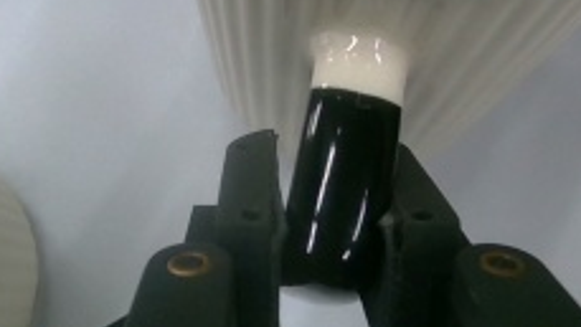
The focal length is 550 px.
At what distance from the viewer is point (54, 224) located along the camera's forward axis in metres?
0.175

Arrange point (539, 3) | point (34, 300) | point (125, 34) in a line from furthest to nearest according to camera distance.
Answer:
point (125, 34) → point (34, 300) → point (539, 3)

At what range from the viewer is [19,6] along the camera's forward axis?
0.194m

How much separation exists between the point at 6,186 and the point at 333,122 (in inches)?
5.58

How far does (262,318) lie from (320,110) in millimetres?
29

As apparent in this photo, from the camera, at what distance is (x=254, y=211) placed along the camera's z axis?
77 mm

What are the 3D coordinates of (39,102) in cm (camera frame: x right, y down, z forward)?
(-8.7, -2.1, 18.5)

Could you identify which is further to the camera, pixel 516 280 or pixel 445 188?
pixel 445 188

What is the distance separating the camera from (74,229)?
17.4 centimetres

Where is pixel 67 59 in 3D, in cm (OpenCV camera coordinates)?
(-7.9, -3.7, 18.8)

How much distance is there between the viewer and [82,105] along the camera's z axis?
18.4 cm

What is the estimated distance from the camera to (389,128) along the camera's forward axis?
0.076 metres

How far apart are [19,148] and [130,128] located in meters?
0.039

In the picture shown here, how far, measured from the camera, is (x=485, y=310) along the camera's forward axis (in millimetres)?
64

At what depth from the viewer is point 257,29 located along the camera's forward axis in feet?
0.264

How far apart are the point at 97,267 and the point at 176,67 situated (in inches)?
2.79

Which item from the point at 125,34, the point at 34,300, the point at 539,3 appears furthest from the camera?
the point at 125,34

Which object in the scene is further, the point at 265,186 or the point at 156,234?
the point at 156,234

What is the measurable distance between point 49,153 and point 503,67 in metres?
0.150

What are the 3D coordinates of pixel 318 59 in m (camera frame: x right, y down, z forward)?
(0.004, -0.014, 0.076)

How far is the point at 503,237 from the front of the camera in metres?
0.170

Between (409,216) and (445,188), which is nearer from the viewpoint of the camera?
(409,216)
